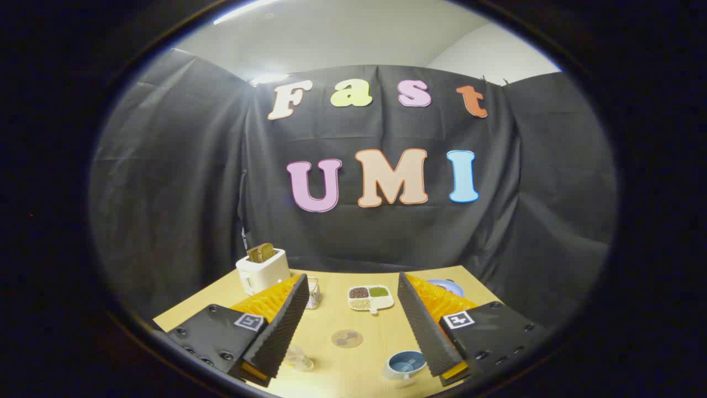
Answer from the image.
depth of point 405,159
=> The camera is 873 mm from point 405,159.
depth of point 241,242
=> The camera is 889 mm from point 241,242.
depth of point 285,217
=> The camera is 938 mm from point 285,217.
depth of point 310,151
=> The camera is 908 mm from point 310,151.
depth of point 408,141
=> The camera is 868 mm from point 408,141.
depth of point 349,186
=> The camera is 903 mm from point 349,186.
